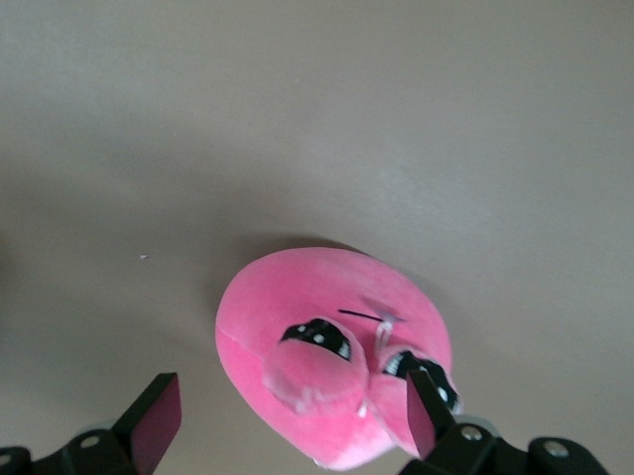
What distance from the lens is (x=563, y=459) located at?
90 mm

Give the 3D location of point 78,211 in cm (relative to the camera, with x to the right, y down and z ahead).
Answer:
(-22.4, -2.4, 36.0)

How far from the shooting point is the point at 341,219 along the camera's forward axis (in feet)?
1.16

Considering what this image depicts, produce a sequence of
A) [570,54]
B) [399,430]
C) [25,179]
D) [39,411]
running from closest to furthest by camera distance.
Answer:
[399,430]
[570,54]
[25,179]
[39,411]

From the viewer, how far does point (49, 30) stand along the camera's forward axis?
0.34m

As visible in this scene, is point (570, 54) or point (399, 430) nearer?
point (399, 430)

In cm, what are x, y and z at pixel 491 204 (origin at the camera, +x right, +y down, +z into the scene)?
(15.9, -3.0, 34.7)

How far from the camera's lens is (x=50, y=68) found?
342mm

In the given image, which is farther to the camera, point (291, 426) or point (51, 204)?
point (51, 204)

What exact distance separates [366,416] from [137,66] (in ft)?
1.11

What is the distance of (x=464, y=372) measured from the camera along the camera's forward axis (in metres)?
0.37

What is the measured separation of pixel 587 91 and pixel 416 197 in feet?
0.57

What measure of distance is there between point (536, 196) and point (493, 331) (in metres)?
0.13

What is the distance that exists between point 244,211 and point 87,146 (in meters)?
0.15

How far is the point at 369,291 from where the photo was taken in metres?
0.26

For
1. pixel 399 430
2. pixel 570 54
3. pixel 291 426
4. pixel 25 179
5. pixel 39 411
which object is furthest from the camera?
pixel 39 411

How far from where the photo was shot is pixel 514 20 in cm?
32.5

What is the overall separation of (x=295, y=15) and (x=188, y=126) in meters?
0.13

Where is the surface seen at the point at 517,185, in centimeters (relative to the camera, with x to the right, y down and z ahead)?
(18.1, -4.7, 34.4)

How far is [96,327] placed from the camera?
37.6 cm

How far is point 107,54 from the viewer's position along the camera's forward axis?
13.33 inches

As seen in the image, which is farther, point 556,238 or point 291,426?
point 556,238

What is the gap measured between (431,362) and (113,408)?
336 millimetres
